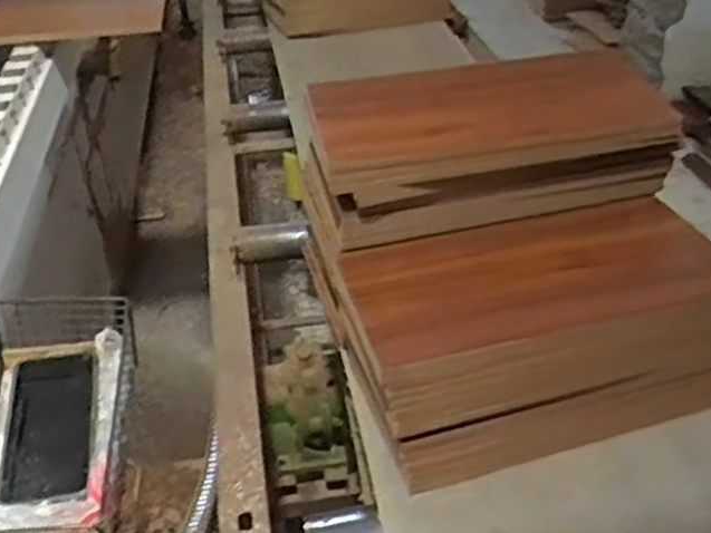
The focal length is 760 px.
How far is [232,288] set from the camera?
1.109 m

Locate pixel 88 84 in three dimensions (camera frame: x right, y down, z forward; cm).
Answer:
(-61.6, -42.1, 175.1)

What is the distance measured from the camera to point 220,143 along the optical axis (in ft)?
4.772

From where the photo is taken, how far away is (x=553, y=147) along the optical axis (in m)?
0.880

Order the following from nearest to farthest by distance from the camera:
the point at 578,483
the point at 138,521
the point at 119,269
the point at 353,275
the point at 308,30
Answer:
the point at 578,483, the point at 353,275, the point at 138,521, the point at 308,30, the point at 119,269

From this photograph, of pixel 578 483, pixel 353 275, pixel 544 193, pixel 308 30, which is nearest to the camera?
pixel 578 483

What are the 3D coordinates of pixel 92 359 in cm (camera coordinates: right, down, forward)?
(-25.8, 9.1, 74.3)

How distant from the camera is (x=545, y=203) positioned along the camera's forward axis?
911 millimetres

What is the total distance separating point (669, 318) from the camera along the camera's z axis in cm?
76.5

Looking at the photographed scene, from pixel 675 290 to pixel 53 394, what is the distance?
2.161ft

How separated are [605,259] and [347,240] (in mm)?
295

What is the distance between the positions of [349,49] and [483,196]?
821 millimetres

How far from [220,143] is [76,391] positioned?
76.1cm

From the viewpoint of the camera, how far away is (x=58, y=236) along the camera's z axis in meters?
1.382

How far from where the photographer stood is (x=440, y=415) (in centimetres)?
72.3

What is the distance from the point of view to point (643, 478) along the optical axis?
2.453 feet

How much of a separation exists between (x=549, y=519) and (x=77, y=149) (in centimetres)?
132.4

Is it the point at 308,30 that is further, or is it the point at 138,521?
the point at 308,30

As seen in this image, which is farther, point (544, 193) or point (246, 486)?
point (544, 193)

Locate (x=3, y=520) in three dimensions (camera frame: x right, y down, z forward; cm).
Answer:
(-26.0, 18.8, 56.2)

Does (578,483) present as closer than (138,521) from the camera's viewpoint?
Yes

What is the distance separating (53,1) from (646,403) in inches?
41.74

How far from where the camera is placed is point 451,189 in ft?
2.864
